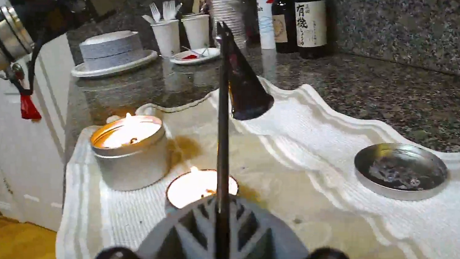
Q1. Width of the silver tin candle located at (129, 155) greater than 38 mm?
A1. Yes

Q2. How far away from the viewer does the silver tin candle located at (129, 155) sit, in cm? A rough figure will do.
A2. 29 cm

